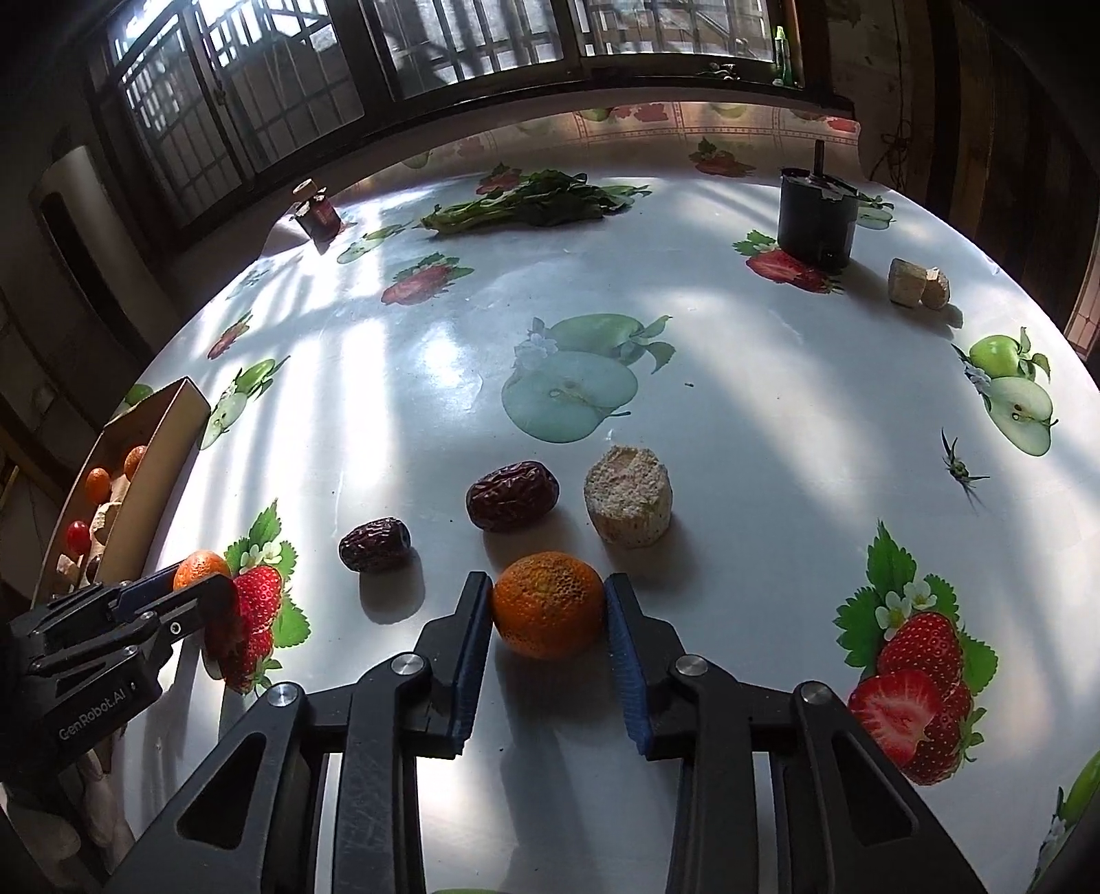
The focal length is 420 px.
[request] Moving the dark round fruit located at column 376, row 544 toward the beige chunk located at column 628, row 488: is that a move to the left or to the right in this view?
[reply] right
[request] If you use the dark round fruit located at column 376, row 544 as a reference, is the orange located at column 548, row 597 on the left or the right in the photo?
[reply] right
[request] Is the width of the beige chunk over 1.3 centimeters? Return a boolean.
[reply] true
